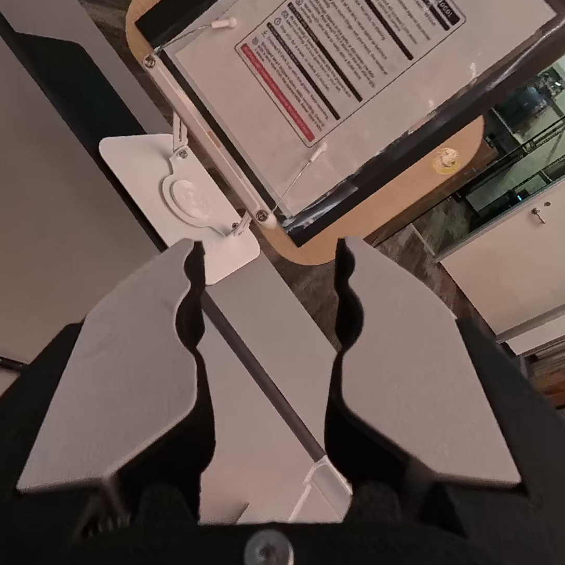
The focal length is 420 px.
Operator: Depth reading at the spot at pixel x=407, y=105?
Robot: 388 mm
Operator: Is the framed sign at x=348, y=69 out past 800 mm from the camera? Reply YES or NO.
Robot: NO
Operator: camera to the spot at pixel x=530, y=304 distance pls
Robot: 3835 mm
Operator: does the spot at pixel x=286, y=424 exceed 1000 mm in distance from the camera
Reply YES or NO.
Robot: NO
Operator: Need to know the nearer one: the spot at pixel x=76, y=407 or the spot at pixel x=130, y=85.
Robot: the spot at pixel x=76, y=407
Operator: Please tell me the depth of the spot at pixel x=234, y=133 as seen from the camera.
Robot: 415 mm
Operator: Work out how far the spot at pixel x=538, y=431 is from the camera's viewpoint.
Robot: 71 mm
